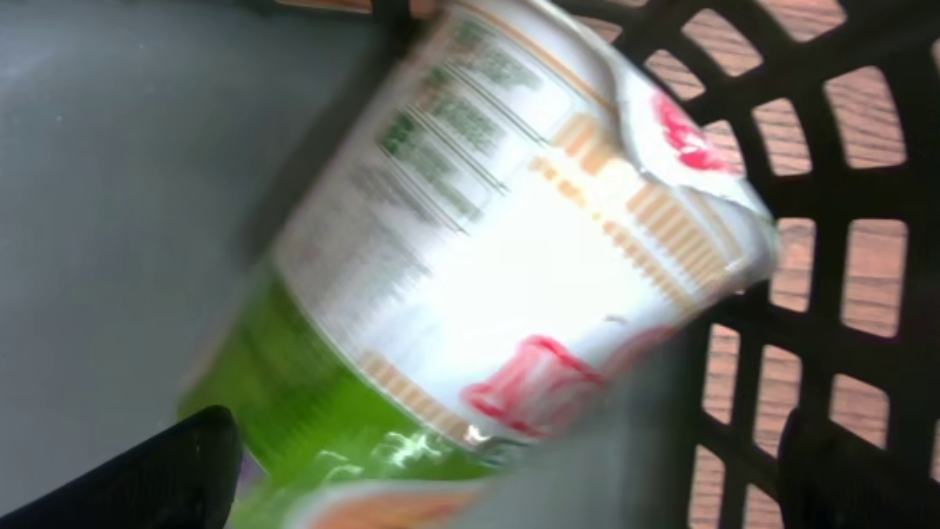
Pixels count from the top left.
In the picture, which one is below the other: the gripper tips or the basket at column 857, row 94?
the gripper tips
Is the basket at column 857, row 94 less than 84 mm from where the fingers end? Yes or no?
no
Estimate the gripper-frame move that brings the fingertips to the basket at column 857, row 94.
right: 135 mm, up: 34 mm, forward: 138 mm
